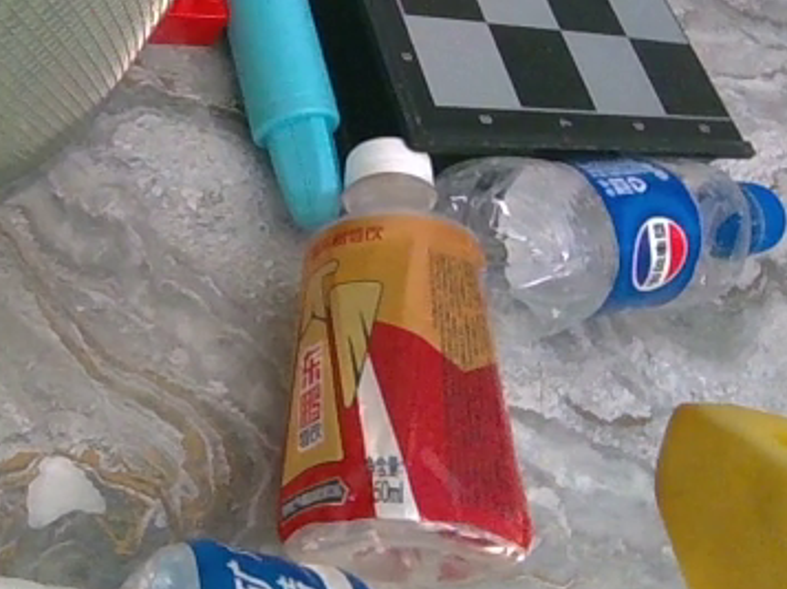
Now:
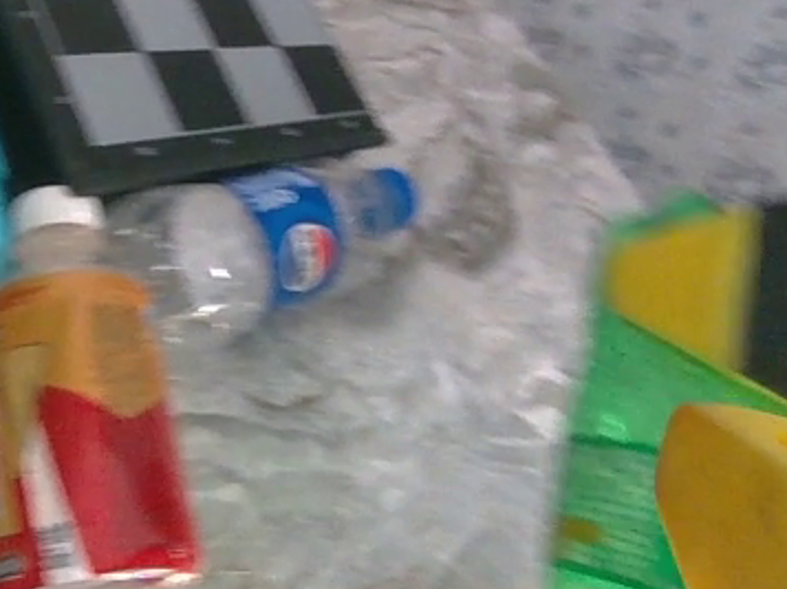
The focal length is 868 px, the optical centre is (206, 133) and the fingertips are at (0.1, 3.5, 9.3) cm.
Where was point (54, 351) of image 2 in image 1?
[389, 290]
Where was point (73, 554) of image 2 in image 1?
[398, 491]
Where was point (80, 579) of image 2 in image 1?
[404, 518]
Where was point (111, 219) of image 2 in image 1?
[445, 183]
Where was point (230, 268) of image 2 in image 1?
[572, 249]
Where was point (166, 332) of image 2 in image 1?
[496, 303]
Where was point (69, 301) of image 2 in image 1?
[408, 244]
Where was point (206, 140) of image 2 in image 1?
[548, 118]
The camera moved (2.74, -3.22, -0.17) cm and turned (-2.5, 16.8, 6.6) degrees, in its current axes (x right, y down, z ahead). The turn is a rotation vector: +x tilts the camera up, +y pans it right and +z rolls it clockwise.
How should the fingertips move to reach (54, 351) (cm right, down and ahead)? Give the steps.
In image 1: (389, 290)
Lens distortion: small
Without the rotation = (389, 290) rotated by (2.5, -16.8, -6.6) degrees = (146, 241)
Disparity in y = 241 - 351 = -110 px
Pixels from centre = 241 - 133 = 108 px
Depth = (focal length * move down - pixels from centre * move ahead) / disparity = (868 * (-3.22) - 108 * (-0.17)) / (-110) = (-2794.96 - (-18.36)) / (-110) = -2776.6 / (-110) = 25.2 cm
Right of the camera = (x - centre x) * depth / focal length = (54 - 206) * 25.2 / 868 = -4.4 cm
Down from the camera = (y - centre y) * depth / focal length = (351 - 133) * 25.2 / 868 = 6.3 cm
From the fingertips = (right, down, depth) - fingertips = (-4.4, 6.3, 25.2) - (0.1, 3.5, 9.3) = (-4.5, 2.8, 15.9) cm
Between the fingers? no
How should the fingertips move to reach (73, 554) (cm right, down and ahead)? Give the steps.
In image 1: (398, 491)
Lens distortion: small
Without the rotation = (398, 491) rotated by (2.5, -16.8, -6.6) degrees = (176, 430)
Disparity in y = 430 - 554 = -124 px
Pixels from centre = 430 - 133 = 297 px
Depth = (focal length * move down - pixels from centre * move ahead) / disparity = (868 * (-3.22) - 297 * (-0.17)) / (-124) = (-2794.96 - (-50.49)) / (-124) = -2744.47 / (-124) = 22.1 cm
Right of the camera = (x - centre x) * depth / focal length = (73 - 206) * 22.1 / 868 = -3.4 cm
Down from the camera = (y - centre y) * depth / focal length = (554 - 133) * 22.1 / 868 = 10.7 cm
From the fingertips = (right, down, depth) - fingertips = (-3.4, 10.7, 22.1) - (0.1, 3.5, 9.3) = (-3.5, 7.2, 12.8) cm
Between the fingers? no
